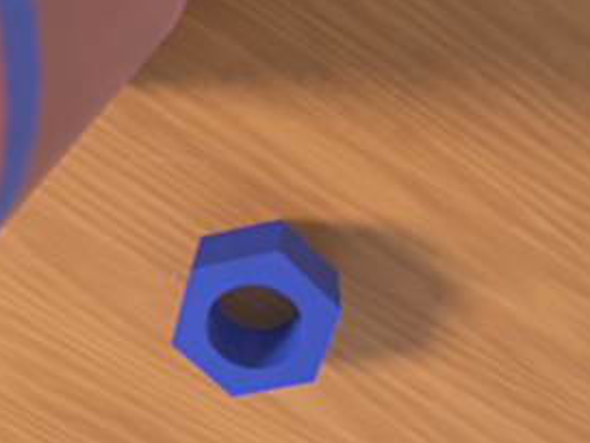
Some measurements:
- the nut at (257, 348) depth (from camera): 17.9 cm.
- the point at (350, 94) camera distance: 16.5 cm.
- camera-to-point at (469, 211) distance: 17.4 cm.
